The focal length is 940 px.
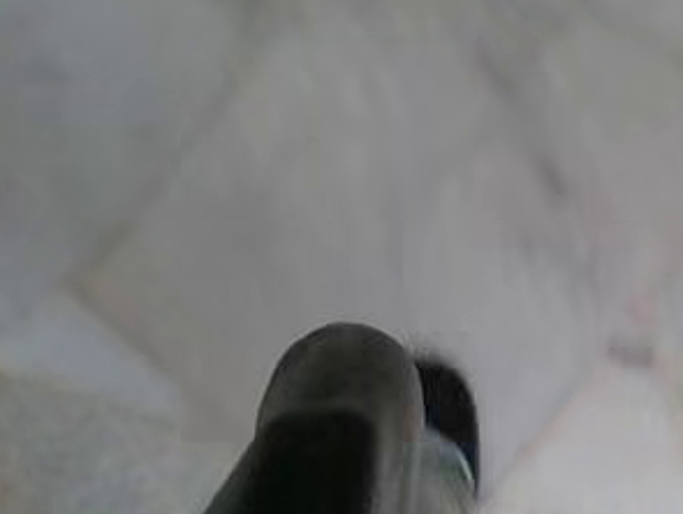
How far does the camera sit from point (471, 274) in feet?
2.09

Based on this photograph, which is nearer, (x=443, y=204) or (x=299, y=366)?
(x=299, y=366)

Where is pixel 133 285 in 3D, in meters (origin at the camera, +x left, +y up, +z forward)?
(0.141, -0.021, 0.672)

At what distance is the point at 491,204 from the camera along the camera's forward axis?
0.64m

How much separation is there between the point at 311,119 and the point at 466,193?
12.0 centimetres

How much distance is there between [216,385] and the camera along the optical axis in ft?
2.15

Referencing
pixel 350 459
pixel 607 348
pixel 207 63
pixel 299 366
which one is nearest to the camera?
pixel 350 459

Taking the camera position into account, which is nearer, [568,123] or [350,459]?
[350,459]

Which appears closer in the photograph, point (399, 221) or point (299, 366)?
point (299, 366)

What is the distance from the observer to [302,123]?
0.67 meters

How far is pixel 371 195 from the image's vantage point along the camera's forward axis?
2.143 ft

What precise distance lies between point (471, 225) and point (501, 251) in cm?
2.7

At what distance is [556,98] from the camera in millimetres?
639

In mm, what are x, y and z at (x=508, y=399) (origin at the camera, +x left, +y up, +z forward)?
(-114, -97, 624)

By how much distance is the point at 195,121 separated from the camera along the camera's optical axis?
0.68 metres

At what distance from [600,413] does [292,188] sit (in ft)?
0.86

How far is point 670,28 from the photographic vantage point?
631 millimetres

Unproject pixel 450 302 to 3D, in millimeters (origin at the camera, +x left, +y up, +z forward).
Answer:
(-75, -31, 636)

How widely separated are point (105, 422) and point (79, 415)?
0.060 ft

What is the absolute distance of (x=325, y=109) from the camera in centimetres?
66.5

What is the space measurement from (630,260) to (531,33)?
172mm

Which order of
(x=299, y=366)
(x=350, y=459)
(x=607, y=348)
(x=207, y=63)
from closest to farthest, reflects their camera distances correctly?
(x=350, y=459)
(x=299, y=366)
(x=607, y=348)
(x=207, y=63)

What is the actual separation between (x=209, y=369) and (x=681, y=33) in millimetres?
400
